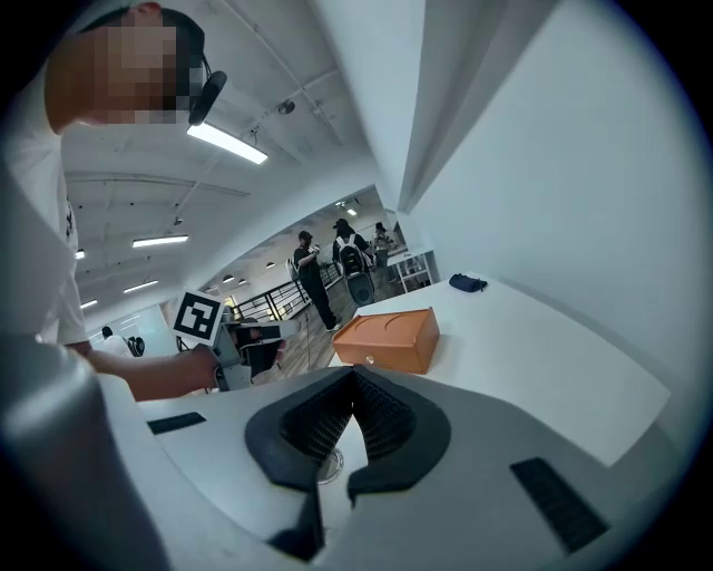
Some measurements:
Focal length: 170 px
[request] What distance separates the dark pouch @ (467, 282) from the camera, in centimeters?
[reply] 55.1 centimeters.
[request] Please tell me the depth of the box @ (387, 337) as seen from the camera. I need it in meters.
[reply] 0.353 meters.
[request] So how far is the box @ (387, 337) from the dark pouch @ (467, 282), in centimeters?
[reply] 41.1 centimeters.
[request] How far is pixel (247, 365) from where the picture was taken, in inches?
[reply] 8.4 inches.
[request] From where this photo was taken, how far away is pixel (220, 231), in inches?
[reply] 146.0 inches.
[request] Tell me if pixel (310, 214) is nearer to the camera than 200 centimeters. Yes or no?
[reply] No.
